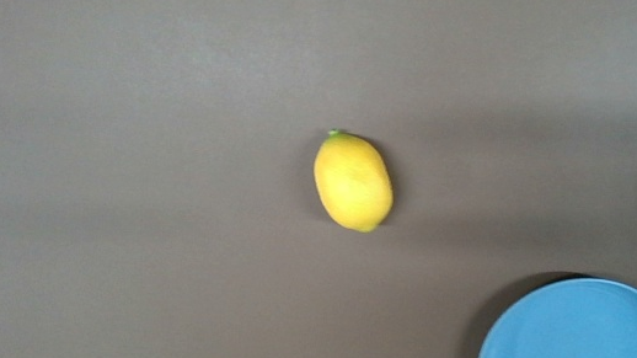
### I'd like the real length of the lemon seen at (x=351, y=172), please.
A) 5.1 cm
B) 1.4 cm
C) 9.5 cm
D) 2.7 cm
C

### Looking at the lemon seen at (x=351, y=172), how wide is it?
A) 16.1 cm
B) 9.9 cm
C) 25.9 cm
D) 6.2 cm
D

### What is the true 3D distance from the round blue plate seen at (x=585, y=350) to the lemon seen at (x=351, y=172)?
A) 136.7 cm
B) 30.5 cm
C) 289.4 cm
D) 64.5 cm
B

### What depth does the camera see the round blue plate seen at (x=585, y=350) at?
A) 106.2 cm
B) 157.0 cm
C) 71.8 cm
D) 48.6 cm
D

